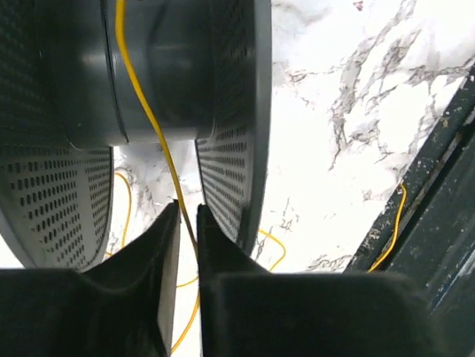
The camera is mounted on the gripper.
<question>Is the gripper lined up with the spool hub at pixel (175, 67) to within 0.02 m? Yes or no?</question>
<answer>no</answer>
